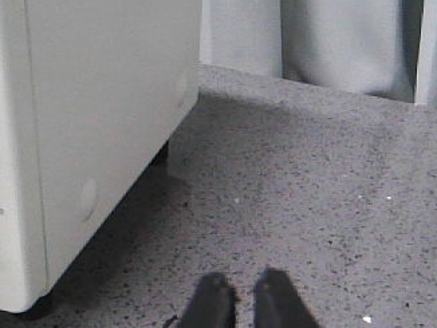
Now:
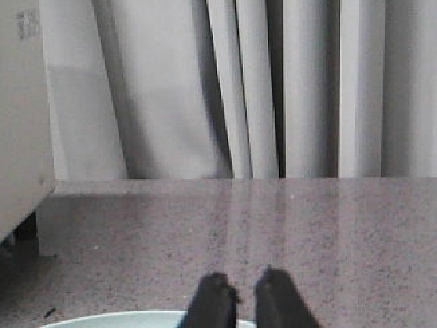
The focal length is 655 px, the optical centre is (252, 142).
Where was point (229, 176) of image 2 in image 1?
[410, 94]
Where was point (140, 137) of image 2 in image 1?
[305, 22]
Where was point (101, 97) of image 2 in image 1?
out of view
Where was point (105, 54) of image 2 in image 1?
out of view
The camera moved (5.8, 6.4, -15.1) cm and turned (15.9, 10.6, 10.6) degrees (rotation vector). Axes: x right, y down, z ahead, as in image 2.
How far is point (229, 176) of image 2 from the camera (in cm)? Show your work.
Same point in image 1: (410, 94)
Lens distortion: small
Without the rotation = (410, 94) rotated by (-15.9, -10.6, -10.6) degrees = (293, 259)
Parallax in y = 259 - 176 = 83 px
Pixels from centre = 259 - 142 = 117 px
Depth = (focal length * move down - pixels from centre * move ahead) / parallax = (655 * 6.4 - 117 * (-15.1)) / 83 = (4192 - (-1766.7)) / 83 = 5958.7 / 83 = 71.8 cm
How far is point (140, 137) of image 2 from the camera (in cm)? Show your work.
Same point in image 1: (305, 22)
Lens distortion: small
Without the rotation = (305, 22) rotated by (-15.9, -10.6, -10.6) degrees = (177, 208)
Parallax in y = 208 - 137 = 71 px
Pixels from centre = 208 - 142 = 66 px
Depth = (focal length * move down - pixels from centre * move ahead) / parallax = (655 * 6.4 - 66 * (-15.1)) / 71 = (4192 - (-996.6)) / 71 = 5188.6 / 71 = 73.1 cm
